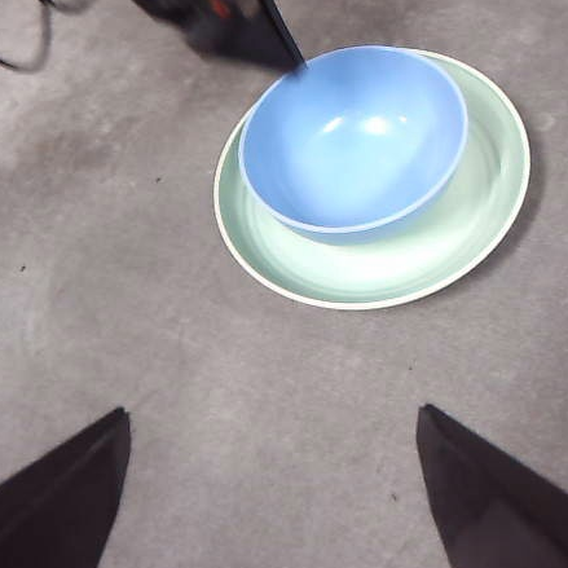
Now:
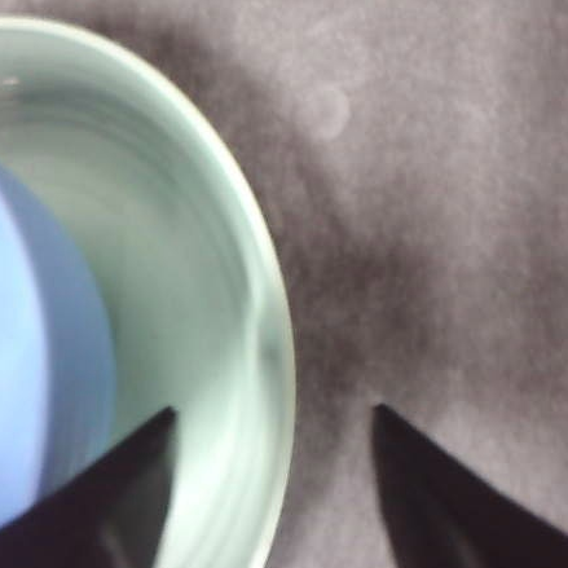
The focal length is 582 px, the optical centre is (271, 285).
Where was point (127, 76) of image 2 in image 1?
[472, 84]
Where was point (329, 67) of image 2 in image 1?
[548, 108]
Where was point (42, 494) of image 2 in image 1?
on the gripper
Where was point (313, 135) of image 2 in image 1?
[536, 129]
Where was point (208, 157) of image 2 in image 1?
[503, 115]
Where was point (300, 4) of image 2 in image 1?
[541, 84]
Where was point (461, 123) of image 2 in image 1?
out of view
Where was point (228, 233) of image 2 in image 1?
[495, 149]
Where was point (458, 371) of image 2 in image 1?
out of view
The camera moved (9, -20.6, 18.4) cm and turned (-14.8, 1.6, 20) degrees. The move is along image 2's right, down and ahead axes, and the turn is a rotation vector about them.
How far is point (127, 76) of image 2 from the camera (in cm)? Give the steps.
In image 1: (472, 84)
Lens distortion: small
Without the rotation = (472, 84) rotated by (14.8, -1.6, -20) degrees = (363, -166)
Parallax in y = -166 - 76 = -242 px
Pixels from centre = -166 - 285 = -451 px
Depth = (focal length * move down - pixels from centre * move ahead) / parallax = (582 * (-20.6) - (-451) * 18.4) / (-242) = (-11989.2 - (-8298.4)) / (-242) = -3690.8 / (-242) = 15.3 cm
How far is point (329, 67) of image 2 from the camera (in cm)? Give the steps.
In image 1: (548, 108)
Lens distortion: small
Without the rotation = (548, 108) rotated by (14.8, -1.6, -20) degrees = (452, -167)
Parallax in y = -167 - 67 = -234 px
Pixels from centre = -167 - 285 = -452 px
Depth = (focal length * move down - pixels from centre * move ahead) / parallax = (582 * (-20.6) - (-452) * 18.4) / (-234) = (-11989.2 - (-8316.8)) / (-234) = -3672.4 / (-234) = 15.7 cm
